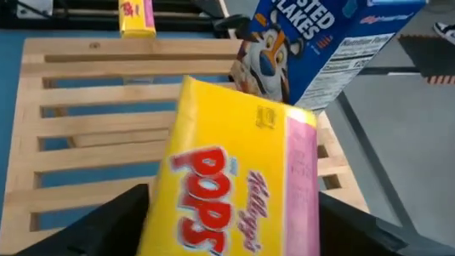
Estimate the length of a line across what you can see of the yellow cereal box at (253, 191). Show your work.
True size ≈ 4.1 cm
Edge pixels: (156, 191), (317, 191)
Size in pixels = 317 − 156 = 161 px
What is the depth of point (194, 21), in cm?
51.3
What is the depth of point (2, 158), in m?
0.348
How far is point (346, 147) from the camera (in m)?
1.605
